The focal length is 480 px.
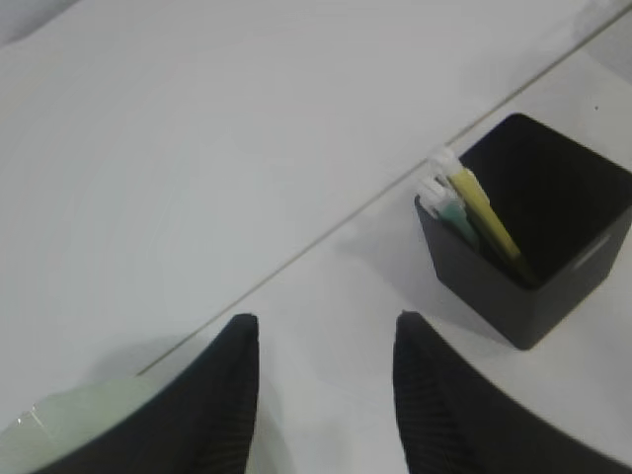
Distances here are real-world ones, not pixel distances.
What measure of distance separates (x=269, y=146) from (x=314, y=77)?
0.279 ft

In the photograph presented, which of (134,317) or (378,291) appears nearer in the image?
(378,291)

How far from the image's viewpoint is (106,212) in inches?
18.25

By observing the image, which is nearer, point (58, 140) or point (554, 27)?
point (554, 27)

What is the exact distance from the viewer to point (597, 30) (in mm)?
388

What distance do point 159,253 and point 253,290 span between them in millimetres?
103

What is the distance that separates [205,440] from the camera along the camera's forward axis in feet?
0.23

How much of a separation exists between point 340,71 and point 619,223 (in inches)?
11.99

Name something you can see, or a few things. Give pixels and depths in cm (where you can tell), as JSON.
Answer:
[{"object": "black pen holder", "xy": [552, 268]}, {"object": "pale green plate", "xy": [68, 431], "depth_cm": 30.7}]

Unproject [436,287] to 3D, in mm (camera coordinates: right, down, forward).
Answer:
(80, 44, 321)

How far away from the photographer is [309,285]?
1.160 ft

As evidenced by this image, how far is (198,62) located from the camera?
1.743ft

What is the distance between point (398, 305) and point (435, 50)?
0.24 meters

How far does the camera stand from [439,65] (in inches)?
16.66

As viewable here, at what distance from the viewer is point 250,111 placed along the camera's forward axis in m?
0.47

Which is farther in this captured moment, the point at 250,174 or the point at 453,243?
the point at 250,174

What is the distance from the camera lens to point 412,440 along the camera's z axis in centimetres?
10.2

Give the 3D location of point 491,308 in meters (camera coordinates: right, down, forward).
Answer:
(0.096, 0.048, 0.268)
